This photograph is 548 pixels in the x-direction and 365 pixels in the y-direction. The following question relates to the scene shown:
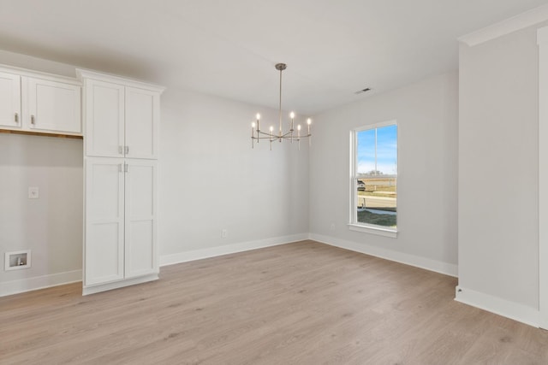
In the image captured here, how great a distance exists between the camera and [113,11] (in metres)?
2.29

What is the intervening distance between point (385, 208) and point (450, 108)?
1.79m

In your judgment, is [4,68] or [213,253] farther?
[213,253]

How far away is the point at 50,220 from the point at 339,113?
190 inches

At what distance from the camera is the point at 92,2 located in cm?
217

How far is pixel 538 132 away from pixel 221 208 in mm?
4093

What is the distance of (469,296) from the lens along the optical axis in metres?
2.70

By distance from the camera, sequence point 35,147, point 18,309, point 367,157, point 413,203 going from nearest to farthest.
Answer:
point 18,309 → point 35,147 → point 413,203 → point 367,157

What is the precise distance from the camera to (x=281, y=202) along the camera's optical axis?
17.5ft

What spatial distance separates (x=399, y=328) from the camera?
2219mm

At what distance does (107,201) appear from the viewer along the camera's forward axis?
9.89 feet

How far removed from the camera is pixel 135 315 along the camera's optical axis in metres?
2.46

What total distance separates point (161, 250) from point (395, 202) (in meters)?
3.79

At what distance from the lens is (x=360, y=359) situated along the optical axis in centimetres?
183

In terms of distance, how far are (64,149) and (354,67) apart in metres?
3.88

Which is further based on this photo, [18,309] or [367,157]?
[367,157]

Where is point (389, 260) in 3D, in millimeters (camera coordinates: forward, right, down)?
(4168, 1863, 1261)

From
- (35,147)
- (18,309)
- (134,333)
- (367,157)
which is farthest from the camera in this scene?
(367,157)

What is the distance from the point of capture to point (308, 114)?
5652 millimetres

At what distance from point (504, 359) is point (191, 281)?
3078 mm

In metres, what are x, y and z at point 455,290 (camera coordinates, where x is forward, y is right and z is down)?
(2.87, 2.02, 1.20)

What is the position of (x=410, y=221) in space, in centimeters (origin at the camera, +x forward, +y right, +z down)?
(396, 210, 61)
